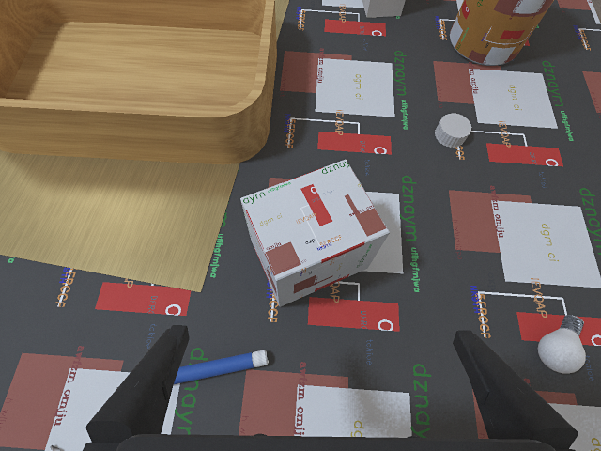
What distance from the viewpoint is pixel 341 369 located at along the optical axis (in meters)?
0.252

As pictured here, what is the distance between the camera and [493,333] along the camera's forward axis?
10.44 inches

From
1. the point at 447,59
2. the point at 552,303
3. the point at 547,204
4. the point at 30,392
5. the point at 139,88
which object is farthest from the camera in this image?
the point at 447,59

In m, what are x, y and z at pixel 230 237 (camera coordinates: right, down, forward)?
(-0.056, 0.009, 0.291)

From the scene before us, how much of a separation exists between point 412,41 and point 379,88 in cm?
8.0

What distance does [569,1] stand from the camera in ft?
1.399

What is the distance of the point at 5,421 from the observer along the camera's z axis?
0.234 m

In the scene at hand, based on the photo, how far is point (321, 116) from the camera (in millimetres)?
345

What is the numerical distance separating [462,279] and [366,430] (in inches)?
5.16

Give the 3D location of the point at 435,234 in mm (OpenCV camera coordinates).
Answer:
(110, 7, 297)

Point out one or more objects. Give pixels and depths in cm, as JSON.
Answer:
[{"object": "box", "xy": [314, 230], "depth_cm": 21.8}, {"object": "pen", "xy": [221, 366], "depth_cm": 24.2}, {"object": "bin", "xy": [137, 71], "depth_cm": 35.8}, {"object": "bulb", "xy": [563, 347], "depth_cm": 23.8}, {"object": "cap", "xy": [453, 130], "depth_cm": 32.5}]

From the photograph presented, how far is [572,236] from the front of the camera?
29.9 cm

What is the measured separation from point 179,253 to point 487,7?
1.136 ft

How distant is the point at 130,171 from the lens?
31.4 centimetres

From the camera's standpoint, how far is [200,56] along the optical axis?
14.51 inches

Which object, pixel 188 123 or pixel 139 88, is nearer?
pixel 188 123

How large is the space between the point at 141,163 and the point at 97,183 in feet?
0.129

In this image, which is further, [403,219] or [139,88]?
[139,88]
